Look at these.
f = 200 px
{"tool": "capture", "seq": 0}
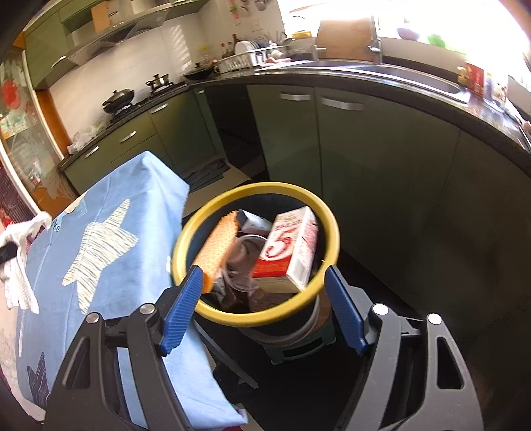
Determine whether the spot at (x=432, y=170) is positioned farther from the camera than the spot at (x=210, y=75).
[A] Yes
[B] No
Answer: B
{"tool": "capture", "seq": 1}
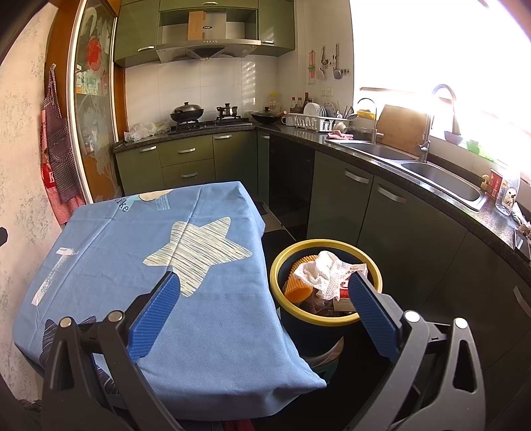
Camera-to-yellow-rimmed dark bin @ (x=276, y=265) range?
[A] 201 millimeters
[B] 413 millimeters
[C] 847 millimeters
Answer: B
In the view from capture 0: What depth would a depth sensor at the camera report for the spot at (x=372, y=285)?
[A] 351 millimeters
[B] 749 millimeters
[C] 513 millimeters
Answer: B
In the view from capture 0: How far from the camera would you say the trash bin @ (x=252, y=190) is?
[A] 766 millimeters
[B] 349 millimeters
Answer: B
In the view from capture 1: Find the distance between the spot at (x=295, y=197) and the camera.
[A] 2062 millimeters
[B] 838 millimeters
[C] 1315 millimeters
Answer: C
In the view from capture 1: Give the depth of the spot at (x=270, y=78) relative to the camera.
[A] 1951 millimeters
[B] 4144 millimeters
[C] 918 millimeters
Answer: A
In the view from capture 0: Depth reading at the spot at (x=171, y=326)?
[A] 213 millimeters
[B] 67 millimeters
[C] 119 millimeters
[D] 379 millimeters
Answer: B
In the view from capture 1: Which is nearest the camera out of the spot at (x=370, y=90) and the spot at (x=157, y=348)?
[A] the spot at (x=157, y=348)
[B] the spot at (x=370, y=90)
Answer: A
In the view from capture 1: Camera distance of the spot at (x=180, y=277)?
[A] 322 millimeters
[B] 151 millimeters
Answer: A
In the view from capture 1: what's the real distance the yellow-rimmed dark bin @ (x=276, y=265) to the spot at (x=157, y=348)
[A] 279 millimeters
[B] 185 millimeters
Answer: A
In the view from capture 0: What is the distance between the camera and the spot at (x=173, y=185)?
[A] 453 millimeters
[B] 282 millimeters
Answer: A
